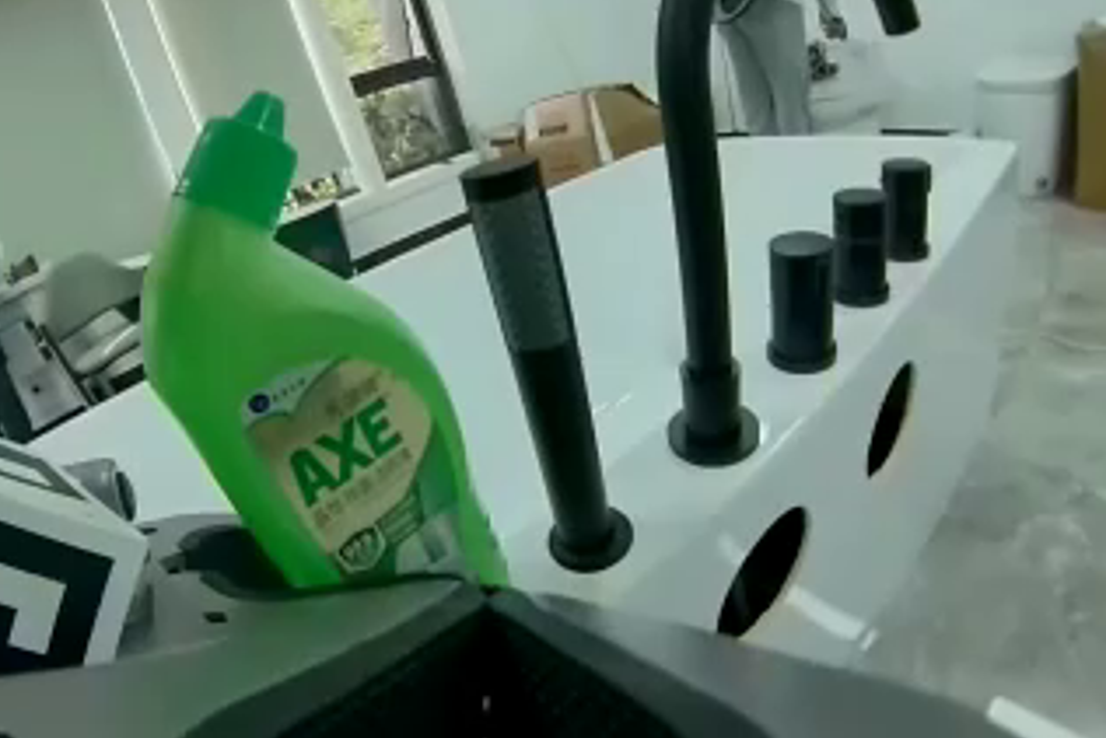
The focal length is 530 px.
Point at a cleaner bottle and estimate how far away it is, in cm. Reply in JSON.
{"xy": [288, 372], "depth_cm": 14.3}
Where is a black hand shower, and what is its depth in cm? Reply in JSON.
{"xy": [537, 372], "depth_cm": 19.5}
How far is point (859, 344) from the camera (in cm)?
31.6
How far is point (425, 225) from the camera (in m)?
3.291
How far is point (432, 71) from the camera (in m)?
3.301
